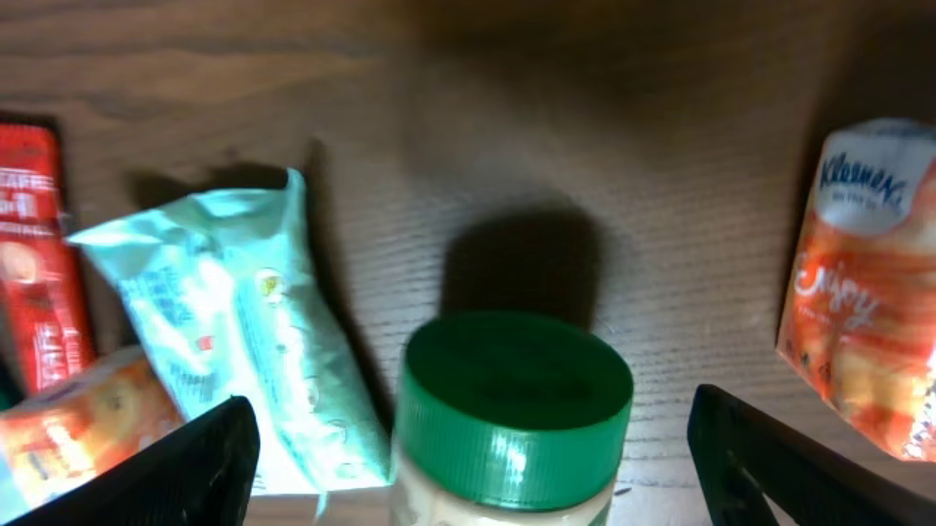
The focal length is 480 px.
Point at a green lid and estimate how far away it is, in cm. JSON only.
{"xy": [518, 386], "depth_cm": 12.3}
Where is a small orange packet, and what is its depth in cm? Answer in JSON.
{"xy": [856, 341], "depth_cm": 12.0}
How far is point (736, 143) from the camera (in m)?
0.14
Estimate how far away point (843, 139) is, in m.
0.13
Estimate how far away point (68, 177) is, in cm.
17.6
